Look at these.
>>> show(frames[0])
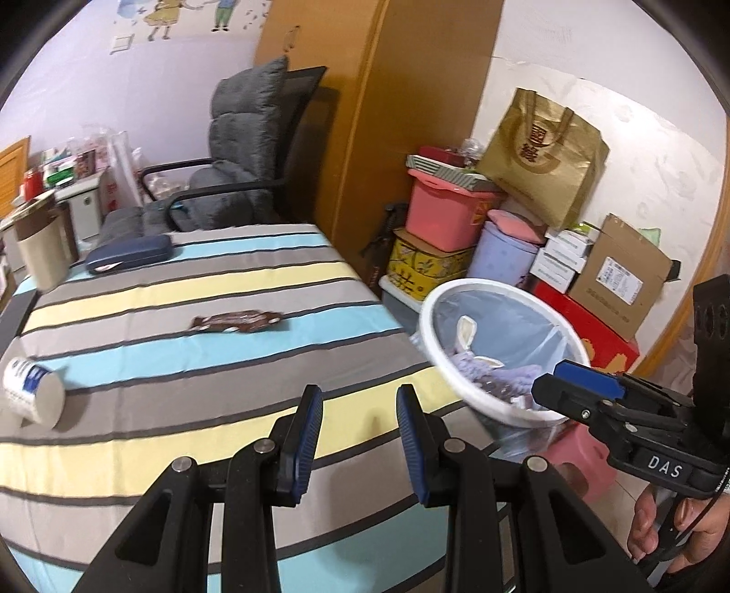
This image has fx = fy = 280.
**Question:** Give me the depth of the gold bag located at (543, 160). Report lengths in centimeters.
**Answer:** 49.0

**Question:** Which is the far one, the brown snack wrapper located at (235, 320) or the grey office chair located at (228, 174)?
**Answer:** grey office chair

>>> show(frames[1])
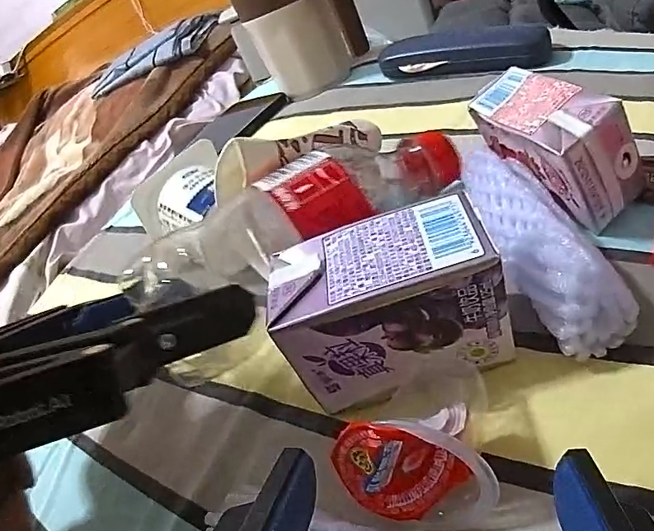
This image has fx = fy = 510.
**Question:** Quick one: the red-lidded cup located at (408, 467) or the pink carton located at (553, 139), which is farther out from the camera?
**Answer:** pink carton

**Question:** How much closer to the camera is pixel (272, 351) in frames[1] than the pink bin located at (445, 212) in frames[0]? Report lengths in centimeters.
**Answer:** 50.0

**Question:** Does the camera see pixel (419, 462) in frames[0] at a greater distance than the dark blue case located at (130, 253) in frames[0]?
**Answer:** no

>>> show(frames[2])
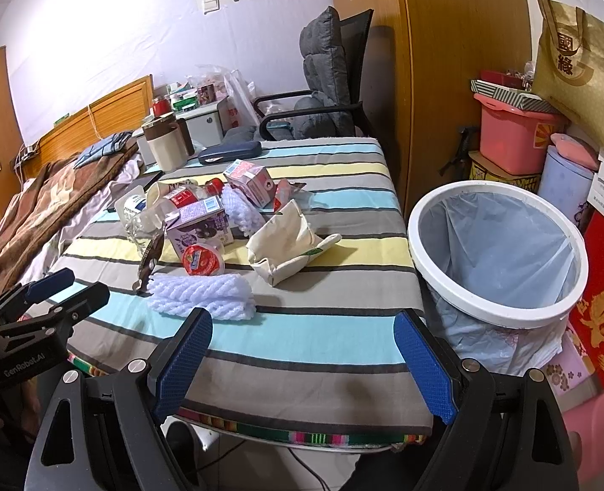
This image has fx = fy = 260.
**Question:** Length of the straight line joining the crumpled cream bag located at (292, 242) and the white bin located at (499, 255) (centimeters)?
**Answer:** 32.5

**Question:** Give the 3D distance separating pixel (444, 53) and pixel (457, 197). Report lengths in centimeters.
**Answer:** 53.3

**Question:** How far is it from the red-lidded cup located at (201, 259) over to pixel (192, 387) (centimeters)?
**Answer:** 12.7

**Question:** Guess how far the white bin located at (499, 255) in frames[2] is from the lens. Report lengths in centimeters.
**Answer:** 32.0

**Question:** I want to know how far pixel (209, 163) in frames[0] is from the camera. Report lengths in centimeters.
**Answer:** 70.4

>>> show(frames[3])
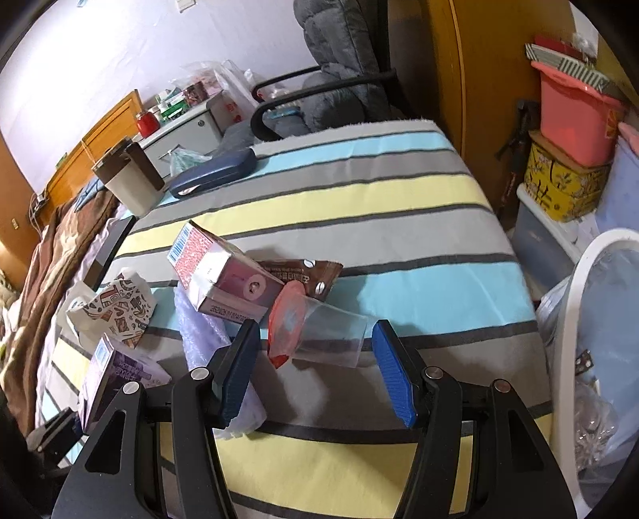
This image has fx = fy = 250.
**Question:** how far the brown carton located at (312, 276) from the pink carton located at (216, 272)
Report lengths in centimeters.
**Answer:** 5.8

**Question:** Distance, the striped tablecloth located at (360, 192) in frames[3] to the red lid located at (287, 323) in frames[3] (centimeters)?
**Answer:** 14.9

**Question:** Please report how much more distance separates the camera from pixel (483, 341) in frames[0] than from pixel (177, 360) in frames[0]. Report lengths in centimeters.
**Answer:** 21.7

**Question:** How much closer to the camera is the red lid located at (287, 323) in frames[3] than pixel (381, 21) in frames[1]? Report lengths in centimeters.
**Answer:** 69.9

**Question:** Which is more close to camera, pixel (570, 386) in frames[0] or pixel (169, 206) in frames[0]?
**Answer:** pixel (570, 386) in frames[0]

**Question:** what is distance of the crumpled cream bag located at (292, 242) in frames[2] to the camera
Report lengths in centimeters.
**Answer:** 25.3

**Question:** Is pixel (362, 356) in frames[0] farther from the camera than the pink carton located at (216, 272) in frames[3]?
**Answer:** yes

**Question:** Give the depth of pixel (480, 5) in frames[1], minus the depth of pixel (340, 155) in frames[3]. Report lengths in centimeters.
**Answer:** 46.4

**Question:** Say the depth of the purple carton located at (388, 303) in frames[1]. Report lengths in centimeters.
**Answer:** 14.2

